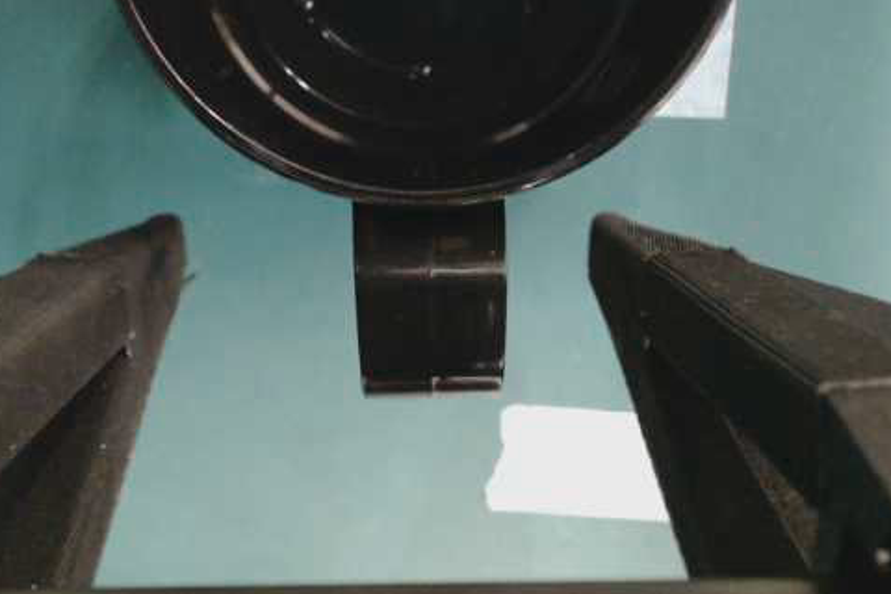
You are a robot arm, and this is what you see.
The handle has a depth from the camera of 0.128 metres.
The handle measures 0.016 metres across.
